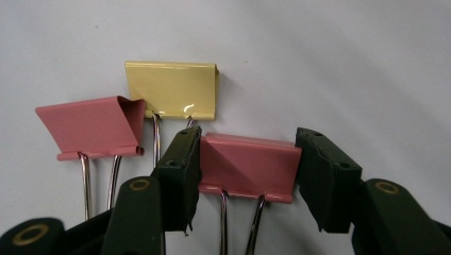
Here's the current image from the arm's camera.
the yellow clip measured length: 1.6 inches
